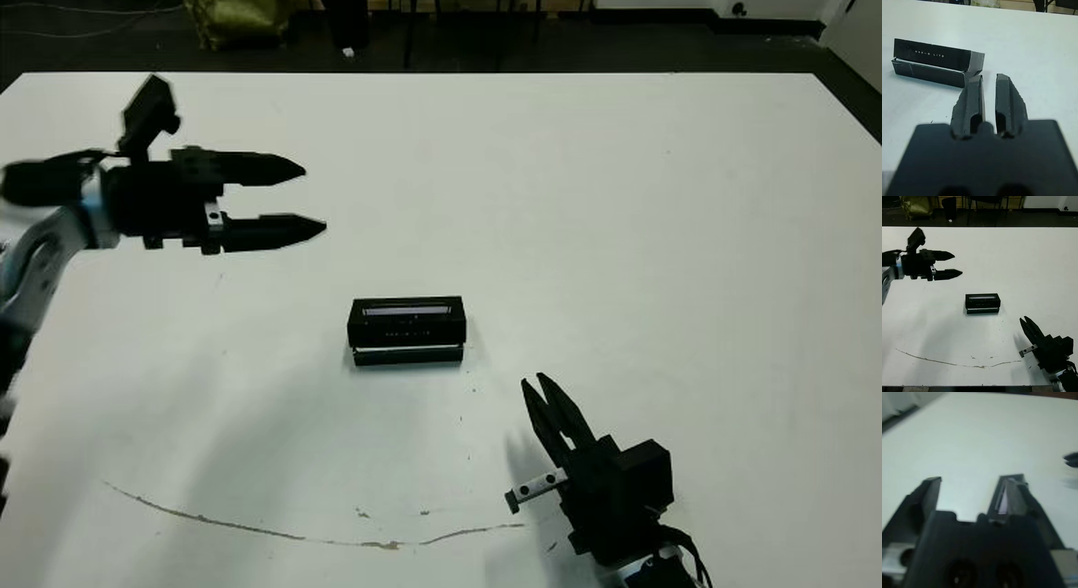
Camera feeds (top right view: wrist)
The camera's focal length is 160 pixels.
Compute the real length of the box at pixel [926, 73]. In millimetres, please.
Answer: 124
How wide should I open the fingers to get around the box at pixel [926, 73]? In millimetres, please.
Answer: 48
